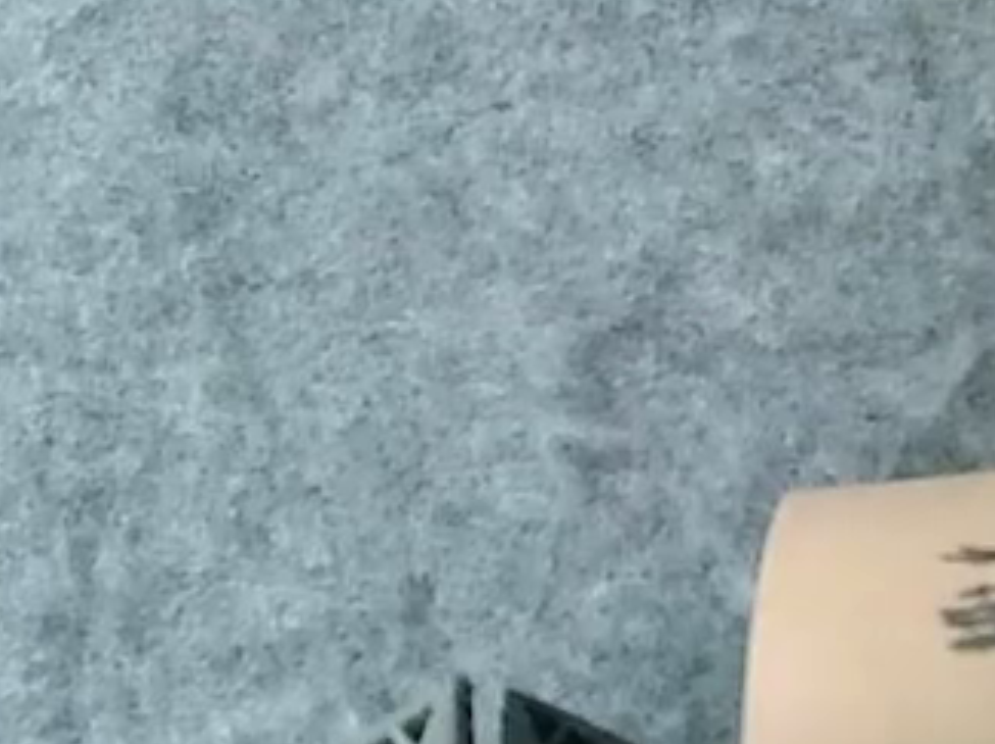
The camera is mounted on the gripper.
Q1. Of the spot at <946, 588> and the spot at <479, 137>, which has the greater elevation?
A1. spot at <946, 588>

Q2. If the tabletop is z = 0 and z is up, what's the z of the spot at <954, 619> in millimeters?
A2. 43

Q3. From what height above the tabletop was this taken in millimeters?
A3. 157

